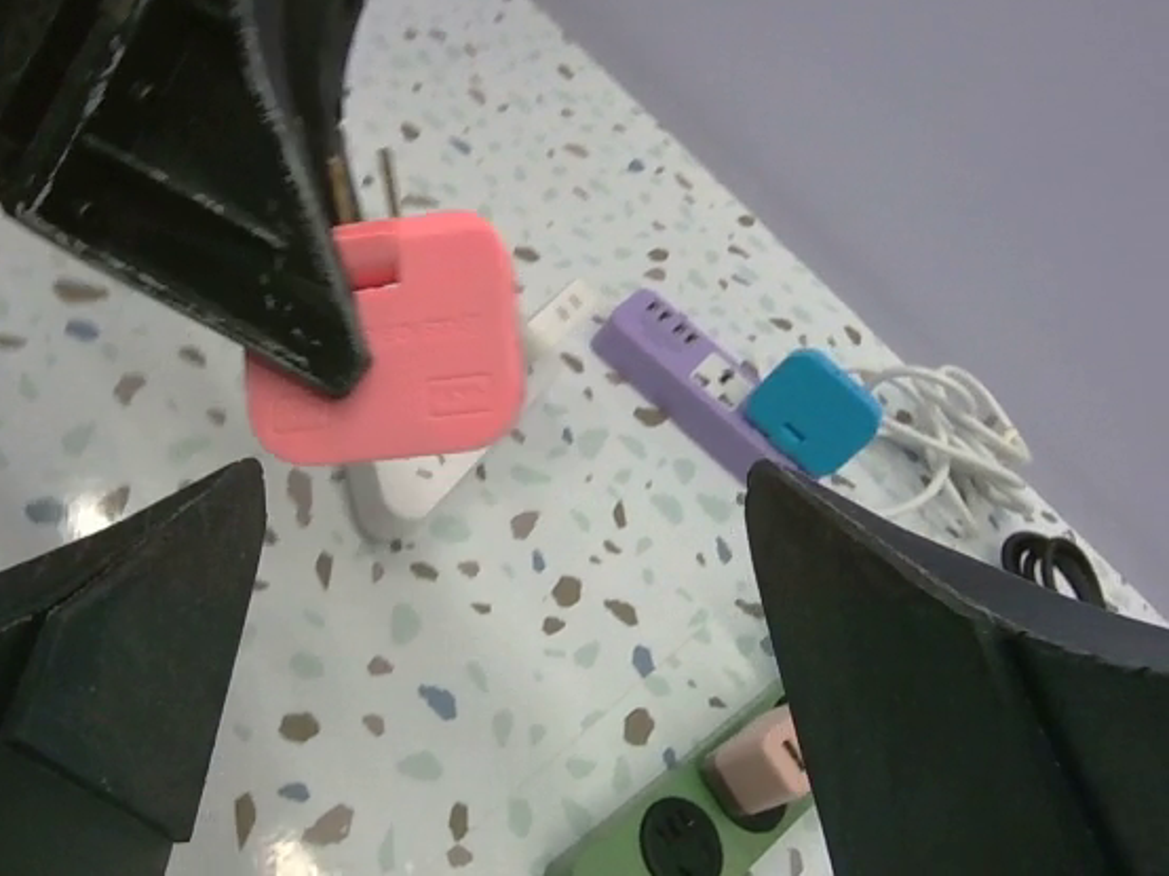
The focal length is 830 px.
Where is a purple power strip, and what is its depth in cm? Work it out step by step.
Location: (646, 338)
Opposite edges: (674, 418), (729, 357)
Span in pixels = sqrt((729 - 674)^2 + (418 - 357)^2) = 82 px
Physical span: about 5.3 cm
Depth = focal length * physical span / span in pixels = 830 * 5.3 / 82 = 53.6 cm
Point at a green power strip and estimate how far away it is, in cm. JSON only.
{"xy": [674, 828], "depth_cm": 33.2}
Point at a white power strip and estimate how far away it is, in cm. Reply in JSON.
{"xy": [393, 494], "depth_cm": 37.6}
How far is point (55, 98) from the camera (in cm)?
17.8
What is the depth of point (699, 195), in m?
0.683
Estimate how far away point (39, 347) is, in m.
0.393
